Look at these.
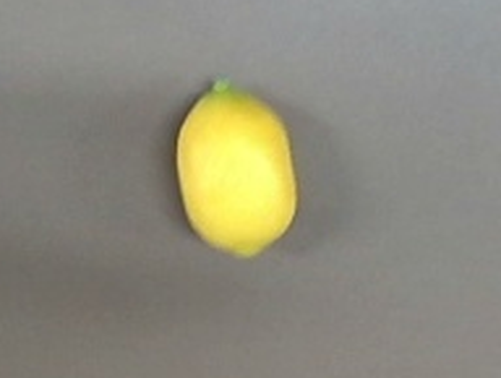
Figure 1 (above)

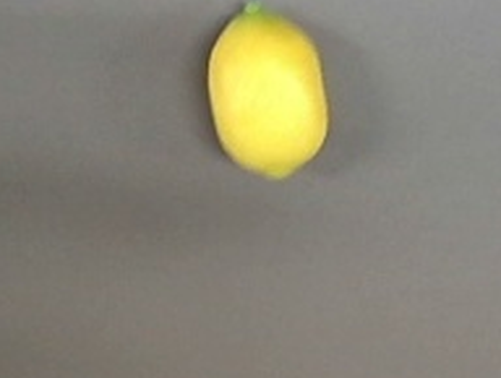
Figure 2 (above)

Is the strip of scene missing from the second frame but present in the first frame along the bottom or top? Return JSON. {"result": "top"}
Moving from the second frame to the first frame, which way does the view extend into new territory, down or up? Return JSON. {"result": "up"}
